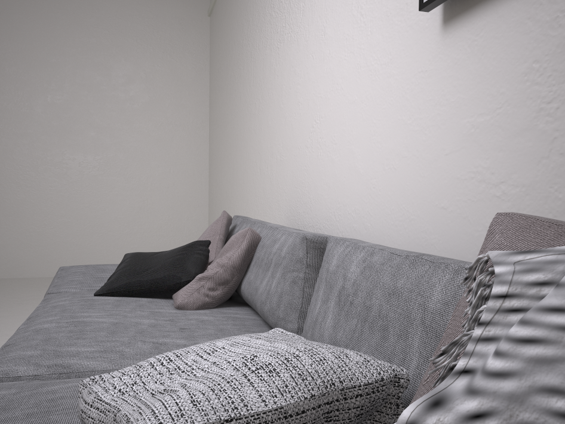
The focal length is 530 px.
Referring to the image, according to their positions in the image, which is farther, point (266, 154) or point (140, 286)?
point (266, 154)

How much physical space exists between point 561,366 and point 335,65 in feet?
6.36

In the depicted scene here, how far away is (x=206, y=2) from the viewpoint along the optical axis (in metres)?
6.02

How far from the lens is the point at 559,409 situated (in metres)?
0.35

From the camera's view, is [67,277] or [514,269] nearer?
[514,269]

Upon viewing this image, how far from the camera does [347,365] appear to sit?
74 cm

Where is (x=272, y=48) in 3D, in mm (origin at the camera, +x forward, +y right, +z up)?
(3204, -60, 991)

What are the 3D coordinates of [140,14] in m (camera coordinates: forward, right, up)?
(5.84, -1.56, 2.17)

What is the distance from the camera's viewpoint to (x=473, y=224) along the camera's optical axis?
127 centimetres

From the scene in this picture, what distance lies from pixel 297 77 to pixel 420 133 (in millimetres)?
1309

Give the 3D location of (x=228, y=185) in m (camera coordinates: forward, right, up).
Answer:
(4.75, -0.48, 0.24)

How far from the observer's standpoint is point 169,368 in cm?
81

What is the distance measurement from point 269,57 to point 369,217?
1.77 metres

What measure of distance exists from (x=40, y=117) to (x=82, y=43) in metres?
0.91

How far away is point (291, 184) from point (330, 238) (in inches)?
55.5

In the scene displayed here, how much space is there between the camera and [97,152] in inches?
227

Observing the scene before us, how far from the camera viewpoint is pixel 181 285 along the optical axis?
2.02 metres

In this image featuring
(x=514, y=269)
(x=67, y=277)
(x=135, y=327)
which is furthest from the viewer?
(x=67, y=277)

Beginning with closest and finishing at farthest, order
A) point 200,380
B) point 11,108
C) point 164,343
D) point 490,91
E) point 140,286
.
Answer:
point 200,380, point 490,91, point 164,343, point 140,286, point 11,108

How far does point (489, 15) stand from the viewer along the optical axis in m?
1.21

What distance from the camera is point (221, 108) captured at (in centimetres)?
518

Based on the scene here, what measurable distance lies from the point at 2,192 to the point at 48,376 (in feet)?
16.0

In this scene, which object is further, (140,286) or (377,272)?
(140,286)
